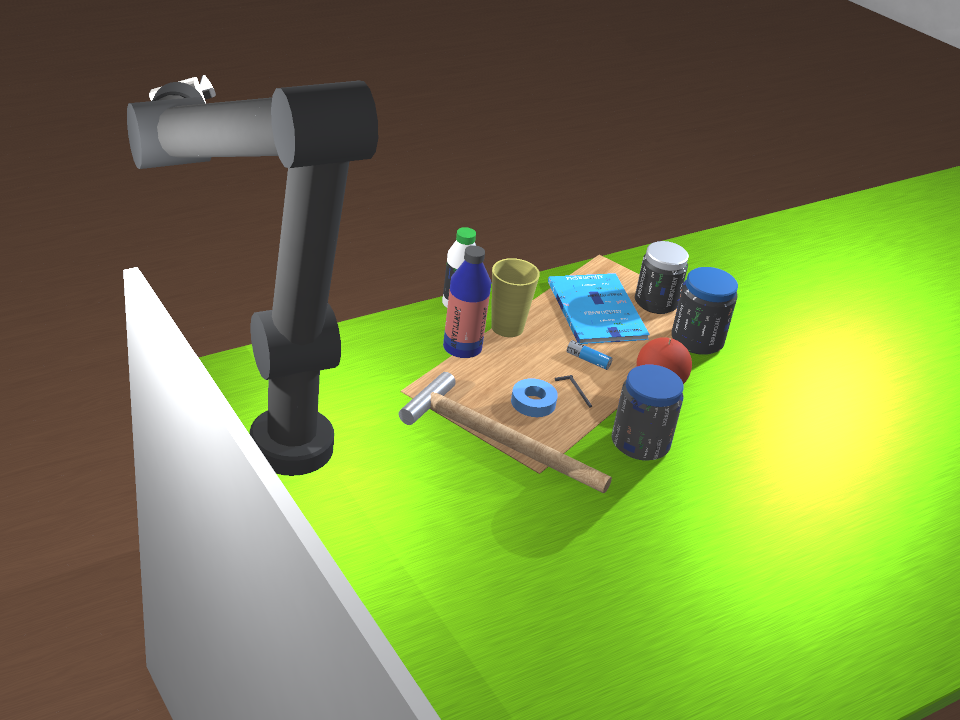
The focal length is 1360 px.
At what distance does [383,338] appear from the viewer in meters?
2.089

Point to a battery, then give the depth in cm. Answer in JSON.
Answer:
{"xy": [589, 355], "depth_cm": 208.3}

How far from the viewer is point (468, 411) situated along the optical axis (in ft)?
6.331

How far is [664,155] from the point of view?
159.95 inches

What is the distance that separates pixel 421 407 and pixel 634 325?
42.6 centimetres

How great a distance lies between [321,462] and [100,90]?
8.271ft

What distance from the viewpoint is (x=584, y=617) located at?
1681 mm

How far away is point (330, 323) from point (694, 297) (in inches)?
25.09

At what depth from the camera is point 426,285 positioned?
3.381 metres

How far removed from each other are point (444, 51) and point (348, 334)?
8.438ft

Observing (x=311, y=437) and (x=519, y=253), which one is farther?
(x=519, y=253)

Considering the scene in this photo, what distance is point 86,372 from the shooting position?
297.0 centimetres

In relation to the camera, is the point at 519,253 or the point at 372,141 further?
the point at 519,253

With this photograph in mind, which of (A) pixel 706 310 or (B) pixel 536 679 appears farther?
(A) pixel 706 310

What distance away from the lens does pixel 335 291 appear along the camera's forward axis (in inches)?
130.60

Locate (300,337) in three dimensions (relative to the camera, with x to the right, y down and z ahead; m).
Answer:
(-0.225, -0.028, 1.699)

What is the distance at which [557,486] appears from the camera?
6.122 ft

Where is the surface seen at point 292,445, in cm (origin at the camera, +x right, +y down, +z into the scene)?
(-25.1, 11.5, 181.7)
